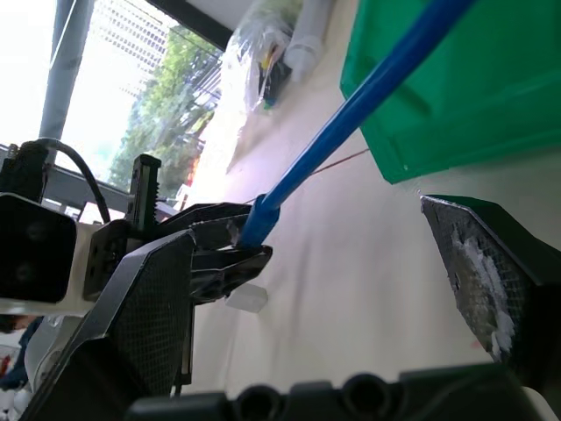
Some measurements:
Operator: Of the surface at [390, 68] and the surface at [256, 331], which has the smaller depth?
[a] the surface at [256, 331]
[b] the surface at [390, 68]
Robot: b
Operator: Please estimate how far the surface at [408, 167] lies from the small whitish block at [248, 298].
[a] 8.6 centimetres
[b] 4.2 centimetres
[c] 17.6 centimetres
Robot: c
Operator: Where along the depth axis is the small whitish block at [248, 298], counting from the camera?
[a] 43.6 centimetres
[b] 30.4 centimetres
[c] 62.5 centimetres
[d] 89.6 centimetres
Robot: b
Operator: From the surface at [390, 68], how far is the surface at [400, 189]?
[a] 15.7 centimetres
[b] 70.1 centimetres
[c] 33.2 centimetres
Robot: a
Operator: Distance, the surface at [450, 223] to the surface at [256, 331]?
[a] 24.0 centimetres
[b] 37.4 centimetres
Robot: a
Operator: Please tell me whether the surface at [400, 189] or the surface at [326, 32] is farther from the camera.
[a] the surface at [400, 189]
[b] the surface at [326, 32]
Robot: b
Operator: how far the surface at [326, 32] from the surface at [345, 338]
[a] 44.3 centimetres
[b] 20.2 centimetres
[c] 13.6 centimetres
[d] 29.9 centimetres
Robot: a
